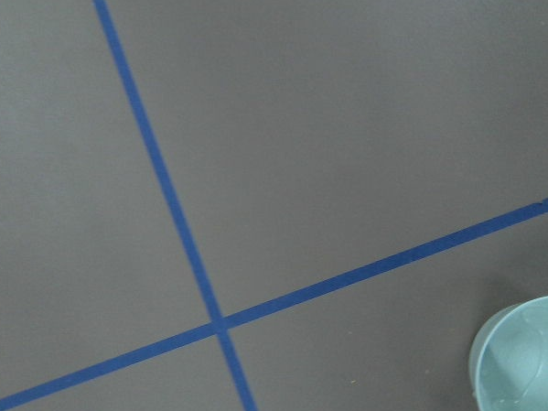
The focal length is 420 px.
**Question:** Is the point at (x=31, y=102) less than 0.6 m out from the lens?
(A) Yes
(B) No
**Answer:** A

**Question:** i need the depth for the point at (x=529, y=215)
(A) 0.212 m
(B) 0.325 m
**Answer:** B

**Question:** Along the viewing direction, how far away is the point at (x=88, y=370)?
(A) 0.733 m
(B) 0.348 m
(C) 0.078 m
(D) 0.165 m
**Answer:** B

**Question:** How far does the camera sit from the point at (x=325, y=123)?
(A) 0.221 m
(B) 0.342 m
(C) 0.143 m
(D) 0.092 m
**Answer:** B

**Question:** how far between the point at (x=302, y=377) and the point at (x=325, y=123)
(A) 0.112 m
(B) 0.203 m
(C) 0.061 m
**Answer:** B

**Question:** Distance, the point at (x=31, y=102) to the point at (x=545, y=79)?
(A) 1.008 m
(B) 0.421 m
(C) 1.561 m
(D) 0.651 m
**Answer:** B

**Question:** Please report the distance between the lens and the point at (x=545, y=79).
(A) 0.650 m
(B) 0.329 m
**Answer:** B

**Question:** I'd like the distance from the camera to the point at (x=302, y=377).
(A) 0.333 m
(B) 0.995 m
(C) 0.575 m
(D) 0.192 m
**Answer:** A

